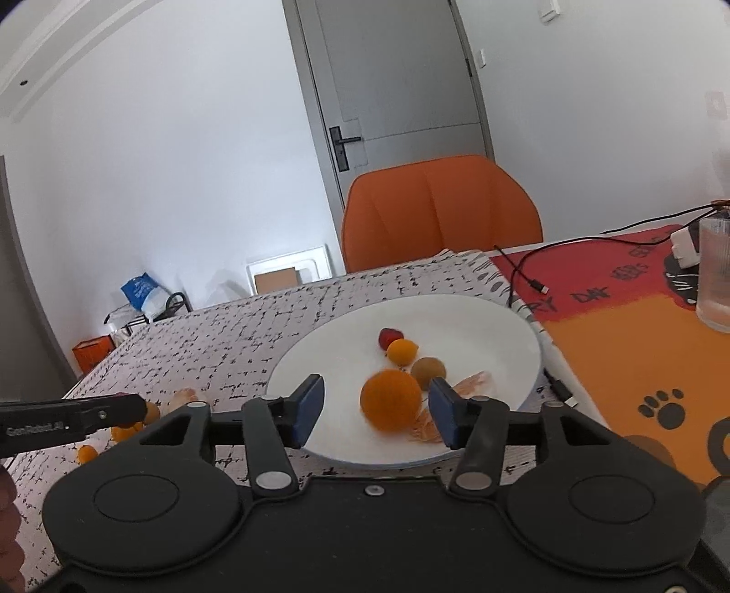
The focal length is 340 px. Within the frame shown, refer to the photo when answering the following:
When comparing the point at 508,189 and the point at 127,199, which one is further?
the point at 127,199

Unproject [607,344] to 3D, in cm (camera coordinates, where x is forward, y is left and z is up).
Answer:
(25.8, -21.2, -3.9)

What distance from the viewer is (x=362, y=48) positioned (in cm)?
136.3

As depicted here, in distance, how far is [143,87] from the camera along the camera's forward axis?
135.8 cm

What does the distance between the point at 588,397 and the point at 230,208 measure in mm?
1841

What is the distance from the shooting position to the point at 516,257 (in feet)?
1.59

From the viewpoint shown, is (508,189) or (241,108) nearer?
(508,189)

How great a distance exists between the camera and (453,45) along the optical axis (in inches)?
53.24

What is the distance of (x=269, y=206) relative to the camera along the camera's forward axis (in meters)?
1.68

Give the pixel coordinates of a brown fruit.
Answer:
(429, 372)

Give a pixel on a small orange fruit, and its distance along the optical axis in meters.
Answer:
[402, 351], 0.284 meters

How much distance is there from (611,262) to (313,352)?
1.388 ft

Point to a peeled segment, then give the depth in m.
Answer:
(472, 386), 0.215 m

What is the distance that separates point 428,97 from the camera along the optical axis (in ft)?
4.83

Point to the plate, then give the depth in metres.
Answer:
(502, 329), 0.261 metres

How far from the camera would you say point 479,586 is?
0.03m

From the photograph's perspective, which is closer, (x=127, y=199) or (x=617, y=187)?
(x=617, y=187)

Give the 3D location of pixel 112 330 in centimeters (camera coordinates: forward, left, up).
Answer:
(165.8, 163.5, -18.0)

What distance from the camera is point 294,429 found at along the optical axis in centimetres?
9.0

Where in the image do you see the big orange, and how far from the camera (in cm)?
(390, 399), 21.1 cm

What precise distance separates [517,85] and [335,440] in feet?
4.62

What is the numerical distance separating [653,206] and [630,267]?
423 mm
